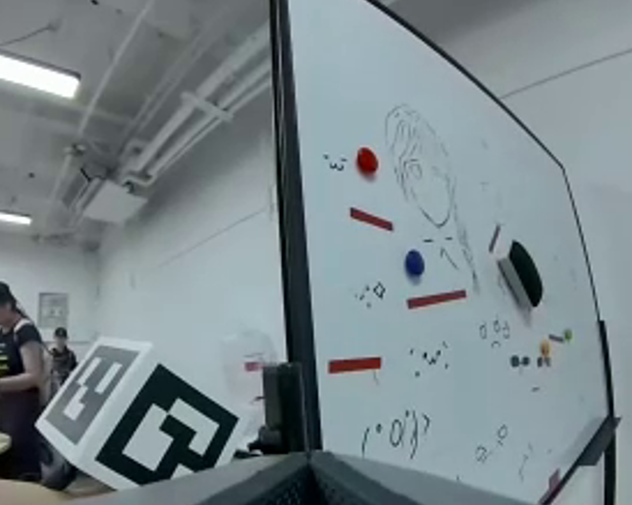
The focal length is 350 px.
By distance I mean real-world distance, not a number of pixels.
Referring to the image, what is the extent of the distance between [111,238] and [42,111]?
7.959 feet

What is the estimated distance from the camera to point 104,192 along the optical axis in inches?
133.20

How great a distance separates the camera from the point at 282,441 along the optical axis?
0.753ft

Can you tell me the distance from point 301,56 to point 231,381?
203.1cm

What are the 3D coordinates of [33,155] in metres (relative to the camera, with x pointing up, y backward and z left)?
(1.158, -3.305, 3.208)

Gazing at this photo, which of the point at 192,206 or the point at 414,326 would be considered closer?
the point at 414,326

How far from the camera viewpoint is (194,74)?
9.314 ft

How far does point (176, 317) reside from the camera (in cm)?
313.8

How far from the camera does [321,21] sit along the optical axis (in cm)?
42.6

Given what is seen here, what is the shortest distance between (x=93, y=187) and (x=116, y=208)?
0.431 m

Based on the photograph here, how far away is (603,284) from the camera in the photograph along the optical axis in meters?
1.087

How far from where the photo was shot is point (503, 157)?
67.7cm

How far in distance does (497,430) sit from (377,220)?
328 millimetres

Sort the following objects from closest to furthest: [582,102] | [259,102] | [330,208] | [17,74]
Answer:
[330,208] → [582,102] → [17,74] → [259,102]

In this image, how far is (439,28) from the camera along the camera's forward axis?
5.667 ft

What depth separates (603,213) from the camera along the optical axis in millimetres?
1122

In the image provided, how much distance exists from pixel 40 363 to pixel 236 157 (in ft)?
6.764

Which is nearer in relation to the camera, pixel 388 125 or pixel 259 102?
pixel 388 125

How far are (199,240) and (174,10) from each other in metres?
1.920

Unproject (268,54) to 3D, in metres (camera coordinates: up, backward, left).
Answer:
(1.180, -1.935, 0.275)

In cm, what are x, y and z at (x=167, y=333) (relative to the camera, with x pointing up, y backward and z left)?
(-78.5, -322.9, 146.9)

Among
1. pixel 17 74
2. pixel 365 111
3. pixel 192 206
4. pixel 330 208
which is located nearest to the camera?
pixel 330 208

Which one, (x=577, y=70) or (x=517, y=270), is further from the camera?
(x=577, y=70)
